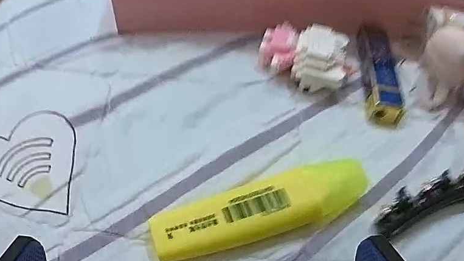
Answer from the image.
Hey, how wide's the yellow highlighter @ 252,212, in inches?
Approximately 1.0 in

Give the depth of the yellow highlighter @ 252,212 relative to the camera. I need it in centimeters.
Approximately 15.5 cm

